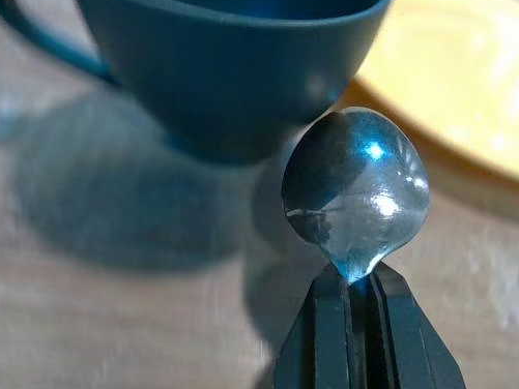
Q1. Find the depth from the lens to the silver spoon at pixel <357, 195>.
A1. approx. 4.1 in

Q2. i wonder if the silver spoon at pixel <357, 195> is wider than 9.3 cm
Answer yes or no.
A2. no

